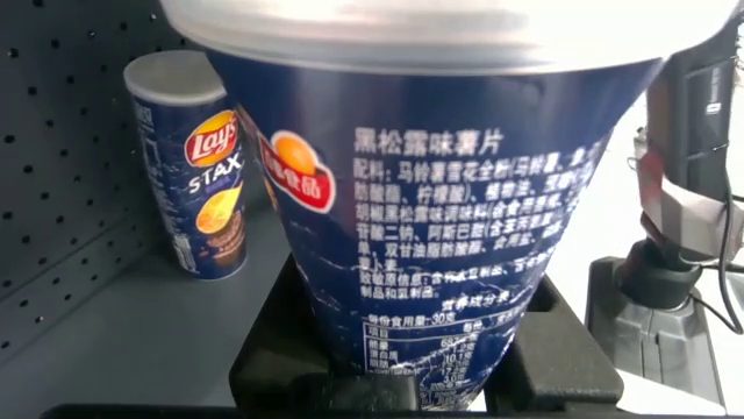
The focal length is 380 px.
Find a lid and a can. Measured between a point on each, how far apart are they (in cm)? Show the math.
Lid: pixel (171, 77), depth ≈ 26.0 cm
Can: pixel (192, 144), depth ≈ 27.5 cm
Offset across the image ≈ 4.5 cm
Depth offset = 27.5 − 26.0 = 1.5 cm
Straight-line distance = √(offset across the image² + depth offset²) = √(4.5² + 1.5²) = 4.7 cm
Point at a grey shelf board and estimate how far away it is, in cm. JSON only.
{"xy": [141, 349], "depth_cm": 31.8}
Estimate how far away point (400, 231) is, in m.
0.05
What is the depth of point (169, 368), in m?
0.31
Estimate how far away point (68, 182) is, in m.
0.29
